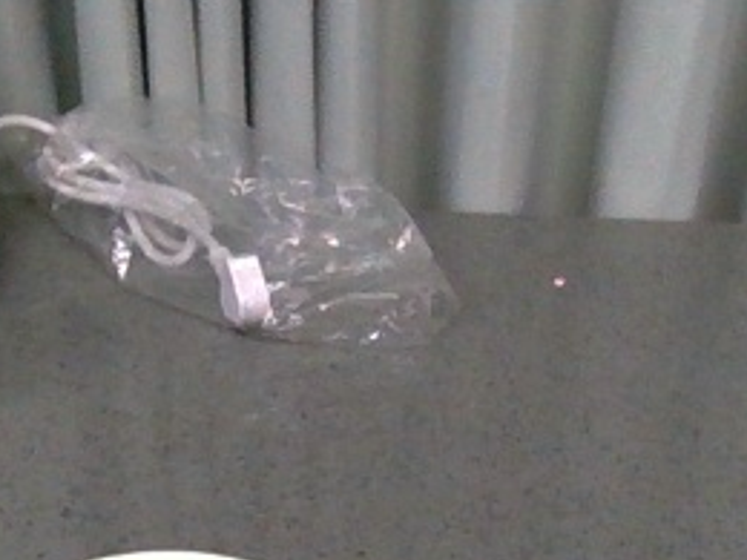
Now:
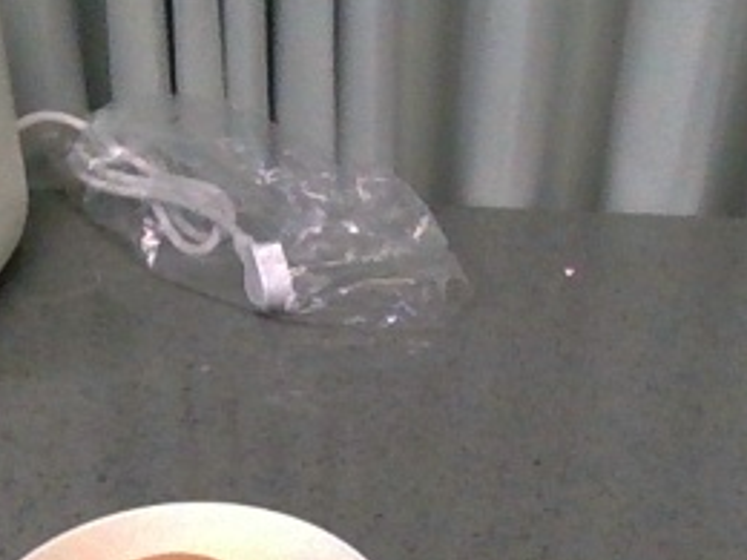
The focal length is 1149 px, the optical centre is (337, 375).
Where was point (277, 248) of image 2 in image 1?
[253, 261]
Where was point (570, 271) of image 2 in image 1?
[560, 281]
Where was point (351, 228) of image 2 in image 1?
[331, 240]
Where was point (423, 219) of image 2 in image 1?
[406, 230]
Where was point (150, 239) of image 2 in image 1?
[122, 250]
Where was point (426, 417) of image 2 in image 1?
[410, 443]
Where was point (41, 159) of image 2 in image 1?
[7, 164]
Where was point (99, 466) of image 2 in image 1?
[63, 499]
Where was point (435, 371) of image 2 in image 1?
[419, 392]
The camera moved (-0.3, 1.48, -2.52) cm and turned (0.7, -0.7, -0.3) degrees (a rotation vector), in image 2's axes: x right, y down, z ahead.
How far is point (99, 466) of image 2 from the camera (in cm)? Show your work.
In image 1: (63, 499)
Lens distortion: small
Without the rotation = (63, 499) rotated by (-0.7, 0.7, 0.3) degrees = (77, 511)
Disparity in y = 511 − 466 = 45 px
Pixels from centre = 511 − 375 = 136 px
Depth = (focal length × move down − pixels from centre × move ahead) ÷ disparity = (1149 × 1.48 − 136 × (-2.52)) ÷ 45 = (1700.52 − (-342.72)) ÷ 45 = 2043.24 ÷ 45 = 45.4 cm
